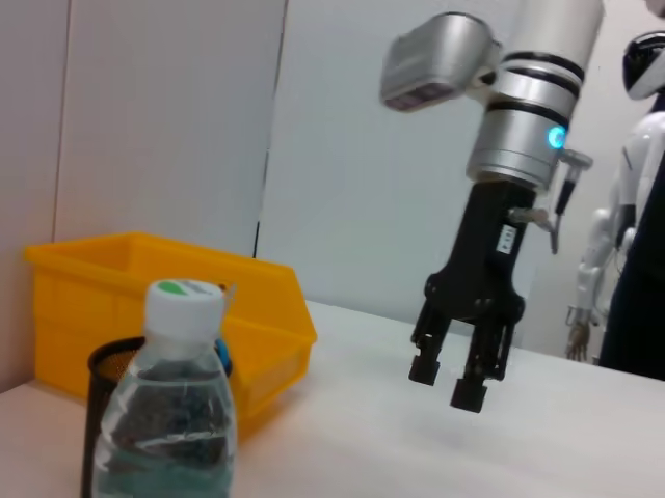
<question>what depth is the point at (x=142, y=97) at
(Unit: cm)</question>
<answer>63.7</answer>
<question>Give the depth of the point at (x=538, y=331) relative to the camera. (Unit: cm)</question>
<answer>256.7</answer>
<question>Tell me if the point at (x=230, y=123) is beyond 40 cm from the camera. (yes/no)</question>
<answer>Yes.</answer>
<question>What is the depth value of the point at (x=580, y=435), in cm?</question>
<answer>60.4</answer>
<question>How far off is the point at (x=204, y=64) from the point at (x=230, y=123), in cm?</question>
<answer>9.9</answer>
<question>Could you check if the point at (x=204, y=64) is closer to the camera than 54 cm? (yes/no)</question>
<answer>No.</answer>
